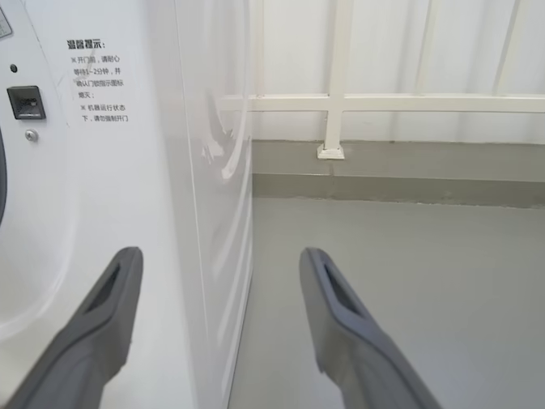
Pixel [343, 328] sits 8 cm from the camera.
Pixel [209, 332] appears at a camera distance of 39 cm.
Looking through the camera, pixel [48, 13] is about 20 cm away.
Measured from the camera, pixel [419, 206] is 109 cm away.
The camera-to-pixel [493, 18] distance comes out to 106 cm.
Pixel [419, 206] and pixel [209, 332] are 83 cm apart.
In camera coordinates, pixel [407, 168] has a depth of 111 cm.
